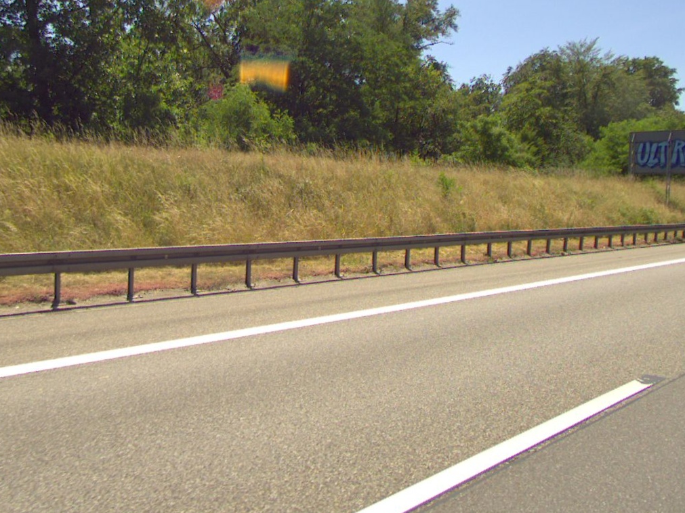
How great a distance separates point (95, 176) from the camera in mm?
14739

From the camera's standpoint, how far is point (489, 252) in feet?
65.6

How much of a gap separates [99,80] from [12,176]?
57.9 ft

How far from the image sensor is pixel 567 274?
15.5 meters

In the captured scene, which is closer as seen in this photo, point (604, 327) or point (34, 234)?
point (604, 327)

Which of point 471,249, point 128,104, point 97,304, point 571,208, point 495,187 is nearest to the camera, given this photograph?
point 97,304

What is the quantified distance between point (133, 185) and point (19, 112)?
12.3 m

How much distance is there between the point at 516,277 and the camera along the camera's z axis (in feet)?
48.8

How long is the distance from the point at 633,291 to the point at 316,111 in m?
30.8

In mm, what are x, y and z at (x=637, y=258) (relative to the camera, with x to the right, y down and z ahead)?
(7890, 1, 20372)

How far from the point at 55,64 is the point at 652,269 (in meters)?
20.9

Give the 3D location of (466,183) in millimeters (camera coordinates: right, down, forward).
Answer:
(4336, -2575, 25370)

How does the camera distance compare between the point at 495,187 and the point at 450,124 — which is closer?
the point at 495,187

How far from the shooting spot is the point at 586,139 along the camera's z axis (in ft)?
260

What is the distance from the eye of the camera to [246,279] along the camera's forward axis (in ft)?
42.0

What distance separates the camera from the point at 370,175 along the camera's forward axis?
22496 mm

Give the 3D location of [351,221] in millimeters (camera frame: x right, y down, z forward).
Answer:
(201, -916, 18539)

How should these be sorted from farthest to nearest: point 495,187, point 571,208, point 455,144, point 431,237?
point 455,144, point 571,208, point 495,187, point 431,237

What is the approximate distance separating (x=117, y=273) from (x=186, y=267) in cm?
159

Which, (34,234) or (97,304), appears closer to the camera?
(97,304)

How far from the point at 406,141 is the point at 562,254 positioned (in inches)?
1235

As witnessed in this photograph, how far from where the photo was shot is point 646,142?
4488cm

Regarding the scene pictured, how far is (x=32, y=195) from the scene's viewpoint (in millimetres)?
12633
